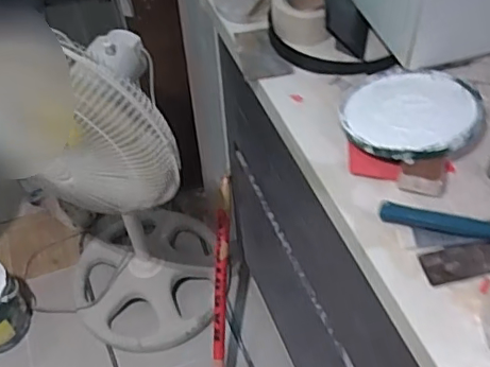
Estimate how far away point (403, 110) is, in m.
0.757
